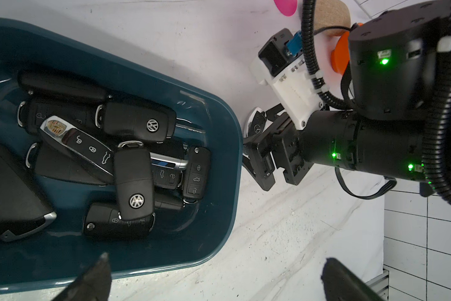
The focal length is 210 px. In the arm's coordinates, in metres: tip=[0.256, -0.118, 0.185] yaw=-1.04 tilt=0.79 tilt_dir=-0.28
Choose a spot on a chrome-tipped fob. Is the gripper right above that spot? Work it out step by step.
Chrome-tipped fob: pixel (61, 135)
Spot straight below the gripper: (136, 212)
Gap right in the picture ≈ -0.056 m
Gap up in the picture ≈ 0.064 m
Picture right, in the arm's axes = (cos(yaw), sin(yaw)) = (cos(-1.04), sin(-1.04)) = (0.506, -0.862)
Picture up, in the arm's axes = (-sin(yaw), cos(yaw)) = (0.862, 0.506)
Move = gap right · picture right + gap up · picture up = -0.056 · (0.506, -0.862) + 0.064 · (0.862, 0.506) = (0.027, 0.081) m
New position = tip + move = (0.256, -0.118) + (0.027, 0.081) = (0.283, -0.037) m
Length of the move = √(0.027² + 0.081²) = 0.085 m
Lined up (within 0.02 m)? 0.085 ≥ 0.02, so no
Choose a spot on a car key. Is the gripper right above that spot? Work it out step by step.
Car key: pixel (199, 154)
Spot straight below the gripper: (136, 212)
Gap right in the picture ≈ 0.086 m
Gap up in the picture ≈ 0.049 m
Picture right, in the arm's axes = (cos(yaw), sin(yaw)) = (cos(-1.04), sin(-1.04)) = (0.506, -0.862)
Picture up, in the arm's axes = (-sin(yaw), cos(yaw)) = (0.862, 0.506)
Move = gap right · picture right + gap up · picture up = 0.086 · (0.506, -0.862) + 0.049 · (0.862, 0.506) = (0.086, -0.049) m
New position = tip + move = (0.256, -0.118) + (0.086, -0.049) = (0.342, -0.167) m
Length of the move = √(0.086² + (-0.049)²) = 0.099 m
Lined up (within 0.02 m)? 0.099 ≥ 0.02, so no
